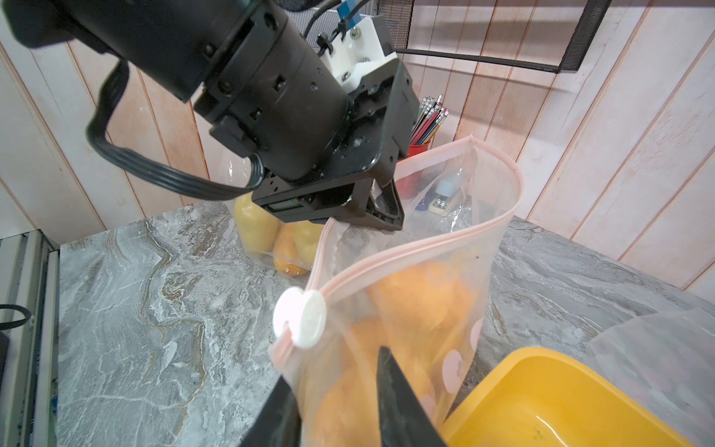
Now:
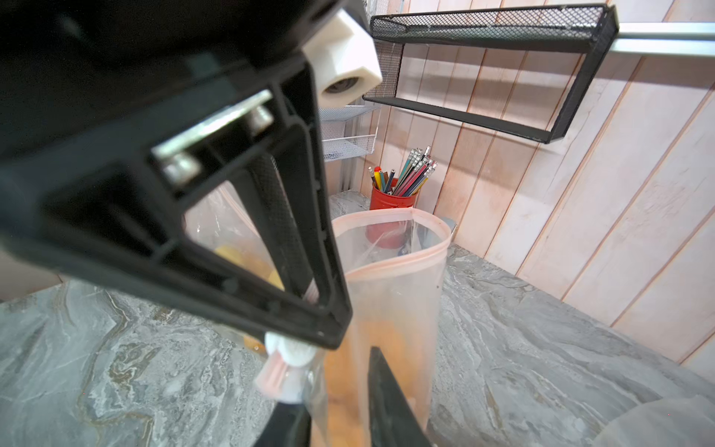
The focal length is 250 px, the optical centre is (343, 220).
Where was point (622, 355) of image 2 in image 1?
[625, 282]
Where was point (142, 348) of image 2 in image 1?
[187, 275]
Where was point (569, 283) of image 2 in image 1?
[579, 222]
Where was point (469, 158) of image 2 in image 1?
[481, 106]
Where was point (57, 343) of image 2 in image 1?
[116, 272]
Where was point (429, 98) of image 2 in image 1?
[441, 47]
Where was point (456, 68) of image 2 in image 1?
[469, 12]
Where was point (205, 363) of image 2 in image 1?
[241, 286]
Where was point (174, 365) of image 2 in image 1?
[215, 288]
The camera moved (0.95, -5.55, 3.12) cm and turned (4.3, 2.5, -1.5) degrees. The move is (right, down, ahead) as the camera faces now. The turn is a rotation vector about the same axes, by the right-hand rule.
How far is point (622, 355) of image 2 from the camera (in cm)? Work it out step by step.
Same point in image 1: (625, 282)
Lens distortion: small, but non-square pixels can throw off triangulation
Estimated depth ~ 37.5 cm
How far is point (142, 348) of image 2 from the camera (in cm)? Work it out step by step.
Same point in image 1: (187, 275)
Lens distortion: small, but non-square pixels can throw off triangulation
Estimated depth ~ 31.7 cm
